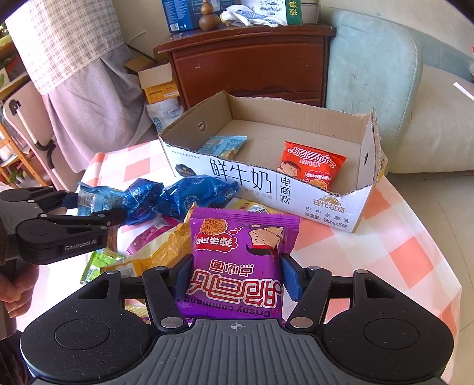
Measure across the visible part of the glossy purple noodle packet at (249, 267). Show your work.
Real size ~ 5.1 cm
Endpoints: (193, 259), (282, 273)
Size in the image = sqrt((282 - 193)**2 + (273 - 259)**2) = 90 px
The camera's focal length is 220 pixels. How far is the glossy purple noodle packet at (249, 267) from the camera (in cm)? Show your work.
Distance from the camera = focal length * real size / size in the image = 220 * 5.1 / 90 = 12.5 cm
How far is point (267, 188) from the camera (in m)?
0.261
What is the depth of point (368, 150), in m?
0.257
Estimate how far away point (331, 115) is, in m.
0.332
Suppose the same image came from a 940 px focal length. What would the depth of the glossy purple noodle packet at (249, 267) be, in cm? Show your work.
Distance from the camera = focal length * real size / size in the image = 940 * 5.1 / 90 = 53.3 cm
